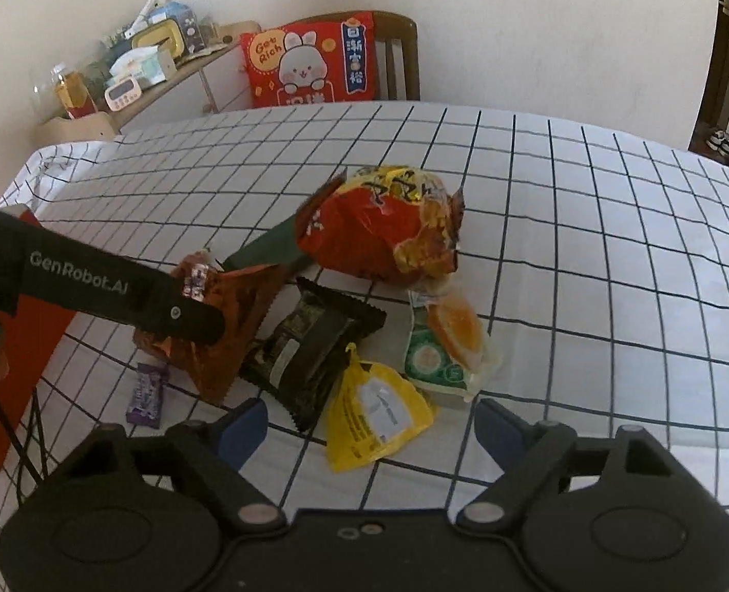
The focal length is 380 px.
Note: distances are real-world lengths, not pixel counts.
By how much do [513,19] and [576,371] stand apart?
923mm

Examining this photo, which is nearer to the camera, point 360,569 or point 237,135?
point 360,569

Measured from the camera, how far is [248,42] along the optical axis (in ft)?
2.68

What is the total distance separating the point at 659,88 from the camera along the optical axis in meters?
0.67

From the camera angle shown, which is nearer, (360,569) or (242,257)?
(360,569)

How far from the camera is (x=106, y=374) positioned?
9.06 inches

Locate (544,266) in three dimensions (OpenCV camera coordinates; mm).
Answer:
(116, -20, 227)

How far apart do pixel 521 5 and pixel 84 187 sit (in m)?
0.98

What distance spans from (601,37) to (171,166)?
0.97m

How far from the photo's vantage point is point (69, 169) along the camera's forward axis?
1.666 feet

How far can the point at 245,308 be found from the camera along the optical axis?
19.6 centimetres

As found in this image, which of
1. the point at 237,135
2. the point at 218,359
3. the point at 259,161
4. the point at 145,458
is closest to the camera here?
the point at 145,458

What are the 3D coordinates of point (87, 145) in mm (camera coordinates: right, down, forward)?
(-547, -305, 566)

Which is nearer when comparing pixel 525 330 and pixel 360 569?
pixel 360 569

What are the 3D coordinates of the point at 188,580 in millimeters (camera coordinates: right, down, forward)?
(-24, 38, 37)

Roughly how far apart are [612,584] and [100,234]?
47.3 cm

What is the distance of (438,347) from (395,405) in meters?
0.03

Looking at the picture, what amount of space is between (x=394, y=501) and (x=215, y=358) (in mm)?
112

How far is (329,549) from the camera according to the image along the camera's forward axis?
0.157 feet

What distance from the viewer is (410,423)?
155mm

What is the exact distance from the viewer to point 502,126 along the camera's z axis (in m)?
0.34

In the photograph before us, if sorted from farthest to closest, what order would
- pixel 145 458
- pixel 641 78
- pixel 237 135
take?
pixel 641 78, pixel 237 135, pixel 145 458

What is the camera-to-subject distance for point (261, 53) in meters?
0.82
